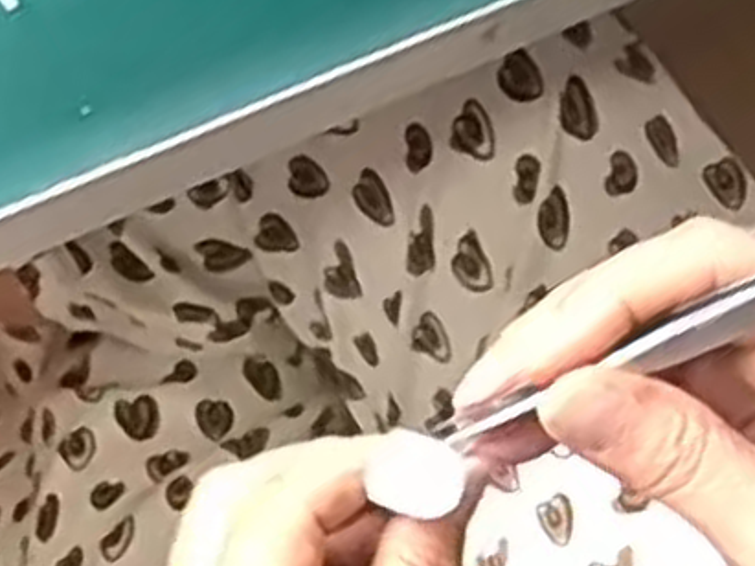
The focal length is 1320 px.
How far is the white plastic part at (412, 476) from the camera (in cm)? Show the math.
Opposite edges: (369, 459), (468, 495)
Physical span ≈ 2.3 cm
Span in the image = √((468 - 369)² + (495 - 459)²) = 105 px
Distance = focal length · physical span / span in the image = 1320 · 2.3 / 105 = 28.9 cm
